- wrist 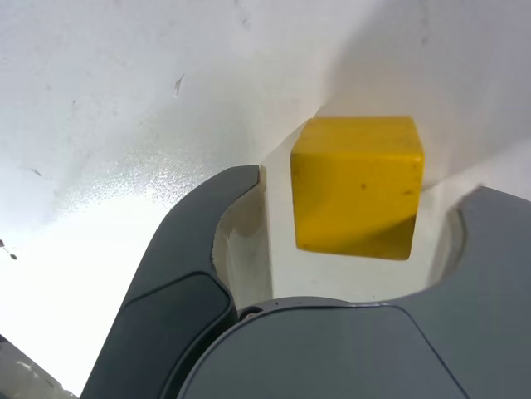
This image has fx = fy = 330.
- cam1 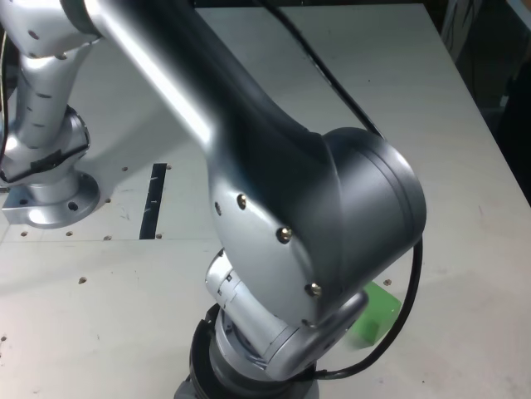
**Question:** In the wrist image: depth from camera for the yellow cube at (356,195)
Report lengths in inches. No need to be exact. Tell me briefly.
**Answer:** 4 inches or so.

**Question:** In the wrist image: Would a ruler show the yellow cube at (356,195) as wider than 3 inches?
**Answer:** No

